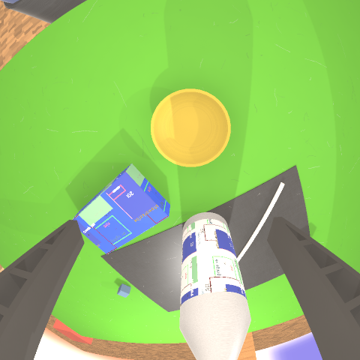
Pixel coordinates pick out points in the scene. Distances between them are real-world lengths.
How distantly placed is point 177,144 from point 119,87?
0.301ft

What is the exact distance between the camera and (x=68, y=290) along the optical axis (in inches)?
14.34

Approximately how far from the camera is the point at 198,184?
9.11 inches

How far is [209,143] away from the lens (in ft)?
0.670

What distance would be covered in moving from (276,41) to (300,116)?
0.306ft

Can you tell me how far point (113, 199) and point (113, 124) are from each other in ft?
0.283

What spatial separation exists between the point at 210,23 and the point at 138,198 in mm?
212

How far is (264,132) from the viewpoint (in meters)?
0.202

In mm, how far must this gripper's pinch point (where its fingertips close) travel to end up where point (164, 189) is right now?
148

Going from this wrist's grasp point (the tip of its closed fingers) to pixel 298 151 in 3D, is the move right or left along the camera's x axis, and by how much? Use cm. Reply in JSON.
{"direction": "right", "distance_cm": 15.4}

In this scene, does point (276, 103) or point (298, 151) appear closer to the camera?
point (276, 103)

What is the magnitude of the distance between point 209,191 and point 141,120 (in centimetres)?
11.8

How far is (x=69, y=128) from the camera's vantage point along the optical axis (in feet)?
0.670

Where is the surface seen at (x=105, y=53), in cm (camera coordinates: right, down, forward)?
(-8.1, -14.1, 16.8)

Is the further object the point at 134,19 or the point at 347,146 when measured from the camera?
the point at 347,146

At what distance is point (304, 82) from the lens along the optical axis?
17.3cm

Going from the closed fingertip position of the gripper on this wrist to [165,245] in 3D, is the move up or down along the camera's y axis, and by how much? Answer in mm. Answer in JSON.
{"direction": "down", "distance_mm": 72}

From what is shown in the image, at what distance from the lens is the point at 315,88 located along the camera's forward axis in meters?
0.174

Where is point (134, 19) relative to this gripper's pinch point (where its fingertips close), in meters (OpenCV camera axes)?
(-0.046, -0.203, 0.062)

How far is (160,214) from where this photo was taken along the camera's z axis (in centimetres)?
21.8

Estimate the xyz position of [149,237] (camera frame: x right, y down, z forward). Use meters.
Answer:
(-0.046, 0.085, 0.269)

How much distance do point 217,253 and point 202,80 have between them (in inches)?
7.04

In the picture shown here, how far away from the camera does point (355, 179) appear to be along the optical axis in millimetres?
221

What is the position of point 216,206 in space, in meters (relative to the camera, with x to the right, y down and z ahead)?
(0.049, 0.034, 0.244)
